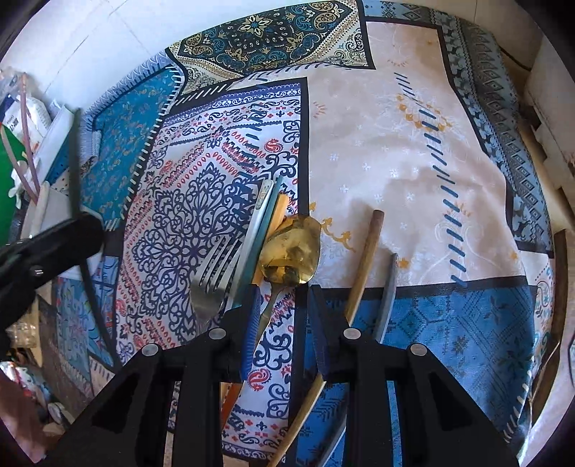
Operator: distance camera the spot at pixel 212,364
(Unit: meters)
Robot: approx. 0.063 m
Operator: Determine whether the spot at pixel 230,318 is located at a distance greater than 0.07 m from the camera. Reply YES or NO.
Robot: YES
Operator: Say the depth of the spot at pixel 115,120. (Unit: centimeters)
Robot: approx. 27.4 cm
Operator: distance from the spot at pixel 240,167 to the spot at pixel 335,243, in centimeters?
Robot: approx. 9.2 cm
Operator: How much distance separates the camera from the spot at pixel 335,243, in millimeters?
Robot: approx. 132 mm
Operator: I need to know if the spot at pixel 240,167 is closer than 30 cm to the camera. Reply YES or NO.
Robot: YES
